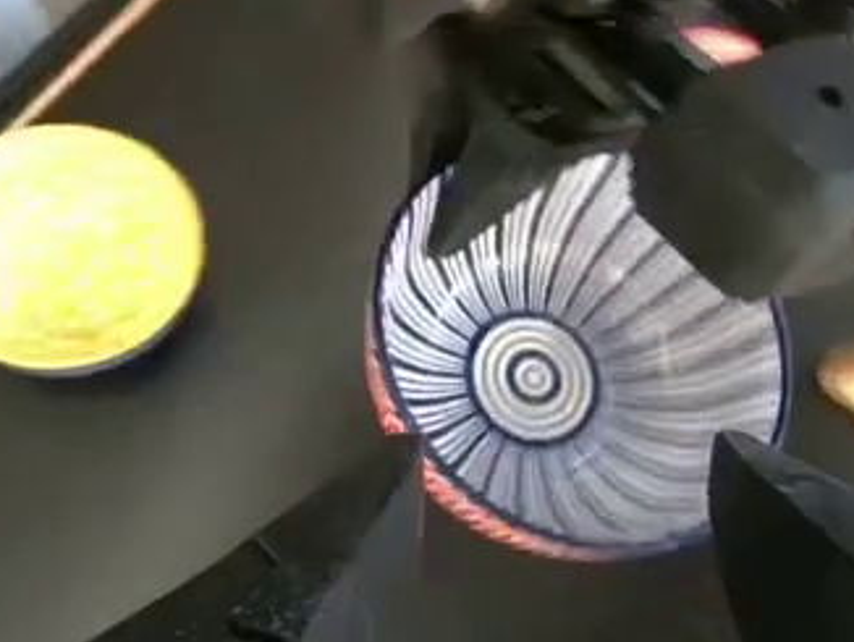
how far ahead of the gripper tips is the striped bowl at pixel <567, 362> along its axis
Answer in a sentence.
Only counting the approach direction, the striped bowl at pixel <567, 362> is forward of the fingertip plane by 155 millimetres.
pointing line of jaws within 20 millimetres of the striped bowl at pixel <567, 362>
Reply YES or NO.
NO
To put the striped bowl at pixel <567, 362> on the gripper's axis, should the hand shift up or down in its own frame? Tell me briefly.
The gripper should go down.
